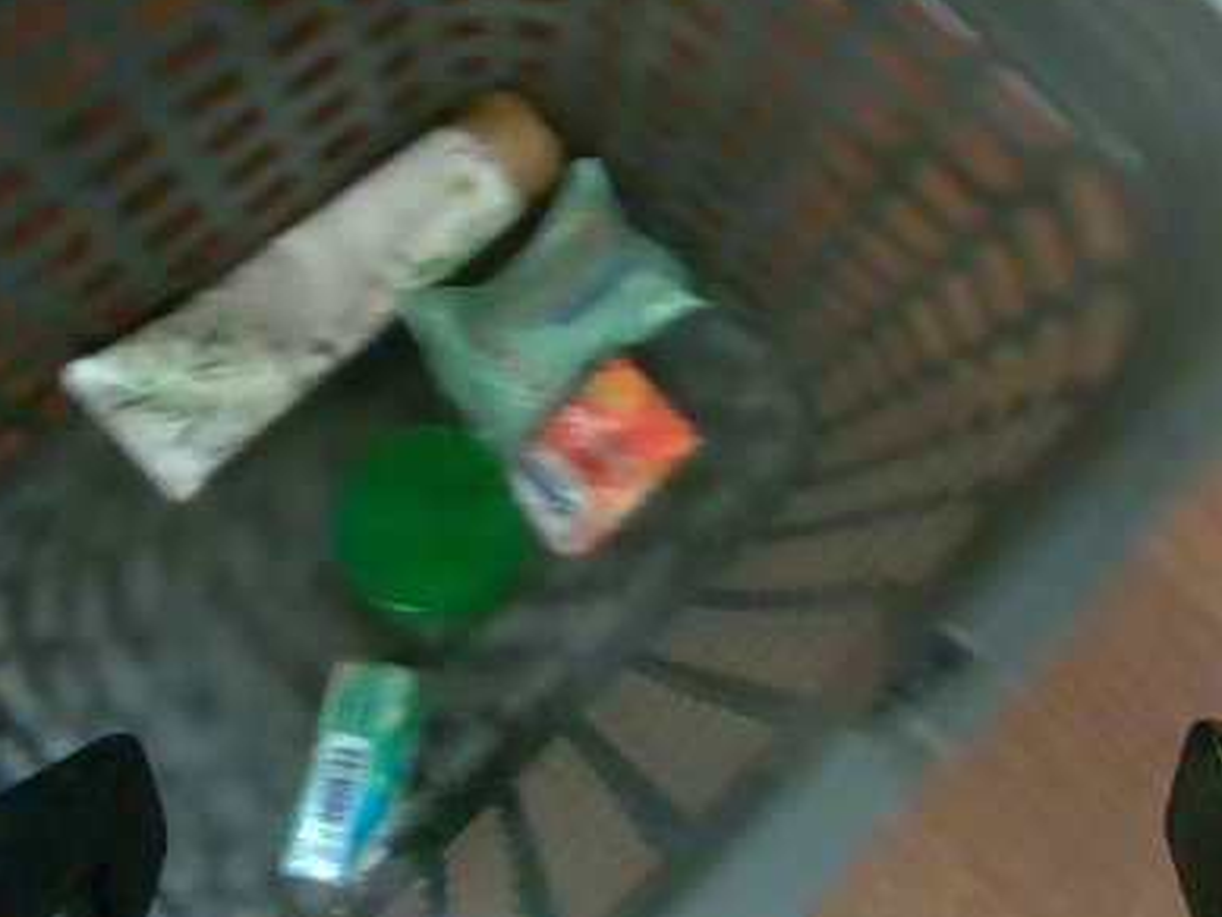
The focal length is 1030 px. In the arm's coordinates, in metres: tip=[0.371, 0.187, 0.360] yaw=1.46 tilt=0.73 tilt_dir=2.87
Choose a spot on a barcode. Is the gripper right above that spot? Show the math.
Barcode: pixel (344, 754)
Spot straight below the gripper: (547, 713)
Offset right in the picture ≈ -0.072 m
Offset up in the picture ≈ -0.014 m
Picture right, in the arm's axes = (cos(yaw), sin(yaw)) = (cos(1.46), sin(1.46)) = (0.111, 0.994)
Picture up, in the arm's axes = (-sin(yaw), cos(yaw)) = (-0.994, 0.111)
Move = offset right × picture right + offset up × picture up = -0.072 × (0.111, 0.994) + (-0.014) × (-0.994, 0.111) = (0.006, -0.073) m
Target = tip + move = (0.371, 0.187) + (0.006, -0.073) = (0.377, 0.114) m
Distance to move = √(0.006² + (-0.073)²) = 0.073 m
Lined up (within 0.02 m)? 0.073 ≥ 0.02, so no
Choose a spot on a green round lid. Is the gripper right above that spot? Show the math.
Green round lid: pixel (429, 521)
Spot straight below the gripper: (547, 713)
Offset right in the picture ≈ -0.047 m
Offset up in the picture ≈ 0.065 m
Picture right, in the arm's axes = (cos(yaw), sin(yaw)) = (cos(1.46), sin(1.46)) = (0.111, 0.994)
Picture up, in the arm's axes = (-sin(yaw), cos(yaw)) = (-0.994, 0.111)
Move = offset right × picture right + offset up × picture up = -0.047 × (0.111, 0.994) + 0.065 × (-0.994, 0.111) = (-0.070, -0.040) m
Target = tip + move = (0.371, 0.187) + (-0.070, -0.040) = (0.301, 0.147) m
Distance to move = √((-0.070)² + (-0.040)²) = 0.081 m
Lined up (within 0.02 m)? 0.081 ≥ 0.02, so no
